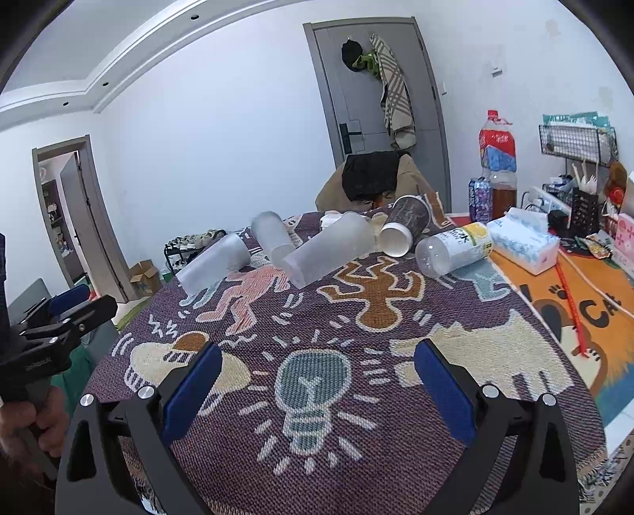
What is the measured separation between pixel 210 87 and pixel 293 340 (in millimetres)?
2113

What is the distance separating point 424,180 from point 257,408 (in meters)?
0.956

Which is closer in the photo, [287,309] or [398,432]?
[398,432]

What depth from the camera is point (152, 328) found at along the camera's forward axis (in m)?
0.354

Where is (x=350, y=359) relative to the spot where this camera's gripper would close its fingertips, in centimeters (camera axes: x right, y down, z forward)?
(3.5, 5.8, 11.8)

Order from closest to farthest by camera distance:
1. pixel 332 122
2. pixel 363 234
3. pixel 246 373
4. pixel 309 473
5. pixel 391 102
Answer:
pixel 309 473
pixel 246 373
pixel 363 234
pixel 391 102
pixel 332 122

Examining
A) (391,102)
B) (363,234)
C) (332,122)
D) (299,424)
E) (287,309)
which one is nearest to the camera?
(299,424)

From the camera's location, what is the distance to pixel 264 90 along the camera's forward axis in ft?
4.729

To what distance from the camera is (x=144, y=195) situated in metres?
1.891

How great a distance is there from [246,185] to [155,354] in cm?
175.9

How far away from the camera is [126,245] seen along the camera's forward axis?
85.99 inches

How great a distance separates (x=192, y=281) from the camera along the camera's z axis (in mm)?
439

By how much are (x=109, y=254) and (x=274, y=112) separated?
240.4 centimetres

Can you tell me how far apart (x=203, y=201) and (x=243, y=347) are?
197.9 centimetres

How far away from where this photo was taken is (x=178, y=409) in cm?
6.6

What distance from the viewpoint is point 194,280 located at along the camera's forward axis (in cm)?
44.2

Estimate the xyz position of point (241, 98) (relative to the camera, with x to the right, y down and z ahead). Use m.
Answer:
(-0.585, -1.343, 1.476)

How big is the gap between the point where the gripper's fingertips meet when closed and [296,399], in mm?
124

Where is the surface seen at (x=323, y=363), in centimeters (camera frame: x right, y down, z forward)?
(0.8, 9.9, 25.0)

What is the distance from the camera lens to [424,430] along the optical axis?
155mm

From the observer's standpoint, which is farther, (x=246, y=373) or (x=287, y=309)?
(x=287, y=309)

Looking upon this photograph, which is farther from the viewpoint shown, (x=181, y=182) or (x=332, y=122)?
(x=181, y=182)

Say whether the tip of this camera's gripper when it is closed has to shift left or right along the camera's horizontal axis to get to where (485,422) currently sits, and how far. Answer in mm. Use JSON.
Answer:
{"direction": "right", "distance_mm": 50}

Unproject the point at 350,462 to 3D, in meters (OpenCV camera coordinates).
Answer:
(0.026, 0.150, 0.146)

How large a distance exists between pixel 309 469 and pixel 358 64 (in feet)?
6.508

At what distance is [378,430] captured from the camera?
6.55 inches

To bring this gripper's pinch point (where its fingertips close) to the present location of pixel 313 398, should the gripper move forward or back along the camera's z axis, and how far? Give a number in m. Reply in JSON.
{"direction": "forward", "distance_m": 0.083}
